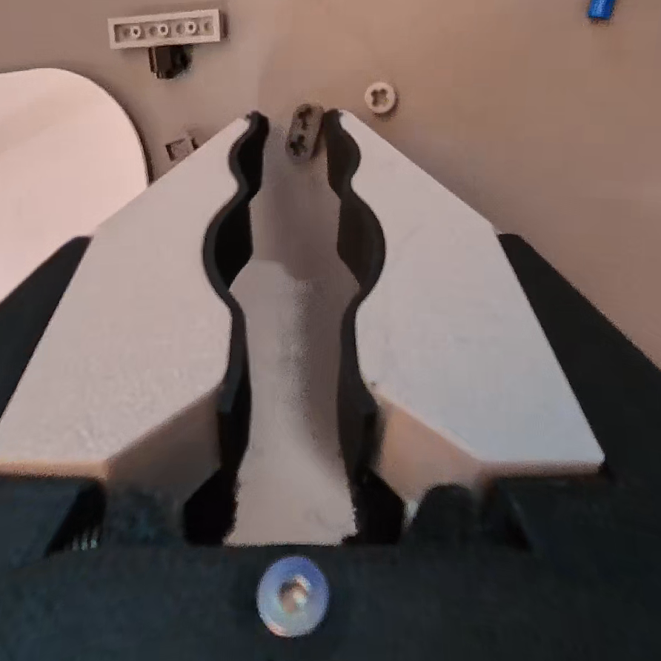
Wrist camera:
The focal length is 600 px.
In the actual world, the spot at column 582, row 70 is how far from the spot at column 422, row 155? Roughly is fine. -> about 4 centimetres
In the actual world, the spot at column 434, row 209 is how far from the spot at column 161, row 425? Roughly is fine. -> about 6 centimetres
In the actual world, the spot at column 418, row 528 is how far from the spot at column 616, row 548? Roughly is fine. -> about 2 centimetres
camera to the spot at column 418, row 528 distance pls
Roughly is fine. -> about 6 centimetres
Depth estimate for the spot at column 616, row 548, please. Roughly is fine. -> about 6 centimetres
